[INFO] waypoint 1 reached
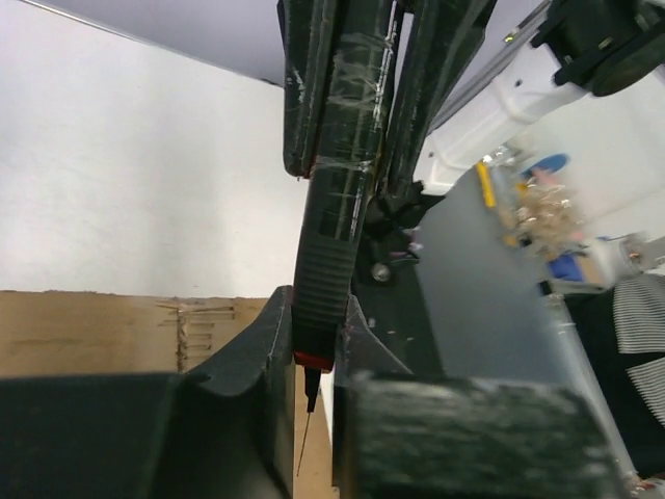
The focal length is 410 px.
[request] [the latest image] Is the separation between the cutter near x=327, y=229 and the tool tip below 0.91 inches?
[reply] No.
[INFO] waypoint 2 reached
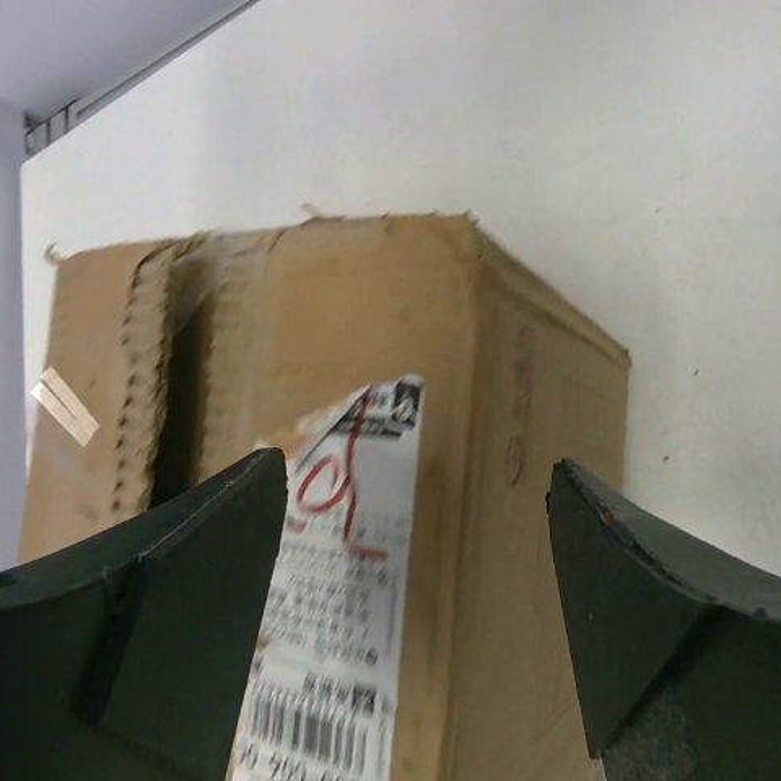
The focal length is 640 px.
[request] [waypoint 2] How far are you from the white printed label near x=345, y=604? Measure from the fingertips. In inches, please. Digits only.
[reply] 1.7
